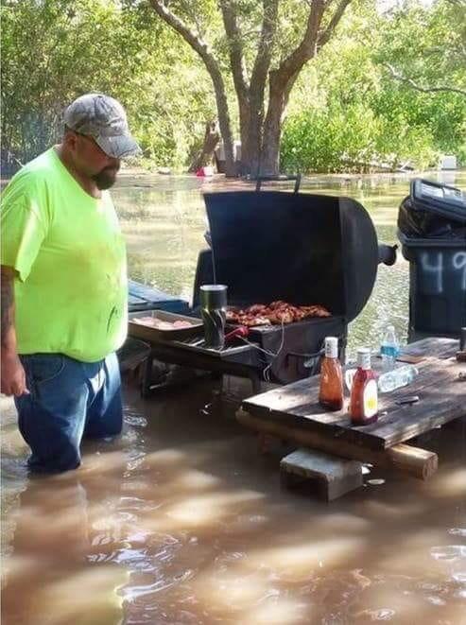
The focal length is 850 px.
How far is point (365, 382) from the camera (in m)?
4.023
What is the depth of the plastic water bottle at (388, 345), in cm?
498.8
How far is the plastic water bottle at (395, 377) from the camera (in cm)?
456.8
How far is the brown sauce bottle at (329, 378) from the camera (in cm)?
424.2
